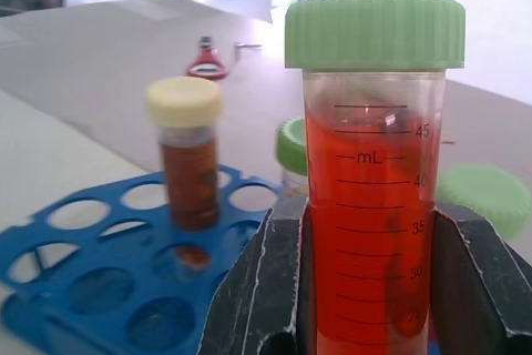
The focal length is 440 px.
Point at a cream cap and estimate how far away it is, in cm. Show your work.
Pixel: (182, 101)
Edges: (148, 105), (221, 98)
Apparent span = √((221 − 148)² + (105 − 98)²) = 73 px
Real span ≈ 3.2 cm
Distance from the camera = focal length × real span / apparent span = 440 × 3.2 / 73 = 19.3 cm
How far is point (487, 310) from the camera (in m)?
0.062
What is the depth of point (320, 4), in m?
0.075
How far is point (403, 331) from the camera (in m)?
0.089
